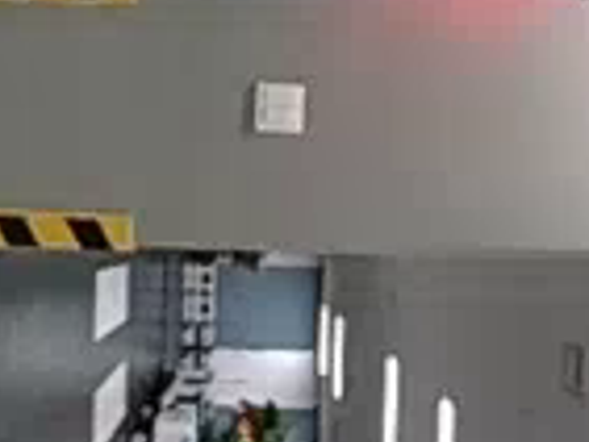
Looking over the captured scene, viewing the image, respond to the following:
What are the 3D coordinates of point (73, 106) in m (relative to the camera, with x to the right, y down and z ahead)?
(-0.565, -0.290, 2.298)

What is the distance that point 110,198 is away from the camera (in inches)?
90.20

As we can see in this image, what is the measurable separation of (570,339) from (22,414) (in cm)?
279.9

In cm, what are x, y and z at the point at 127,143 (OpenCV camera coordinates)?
(-42.7, -19.4, 230.1)

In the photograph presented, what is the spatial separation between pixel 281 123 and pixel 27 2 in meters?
0.718

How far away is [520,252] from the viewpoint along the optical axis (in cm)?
234.3

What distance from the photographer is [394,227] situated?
7.634ft

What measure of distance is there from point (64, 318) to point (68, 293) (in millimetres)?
177

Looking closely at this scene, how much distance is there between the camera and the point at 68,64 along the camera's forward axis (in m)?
2.304

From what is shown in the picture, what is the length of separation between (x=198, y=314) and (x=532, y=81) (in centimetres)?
1000.4

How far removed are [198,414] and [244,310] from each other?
5.694 ft

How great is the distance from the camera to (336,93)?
233.8 cm

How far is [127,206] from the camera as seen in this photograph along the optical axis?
2293 millimetres

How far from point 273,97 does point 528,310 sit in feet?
10.642

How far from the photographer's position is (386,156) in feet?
7.665

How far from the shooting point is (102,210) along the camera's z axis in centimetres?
228.8

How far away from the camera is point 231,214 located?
7.566 ft

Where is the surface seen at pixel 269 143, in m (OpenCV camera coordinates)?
(-0.067, -0.194, 2.322)
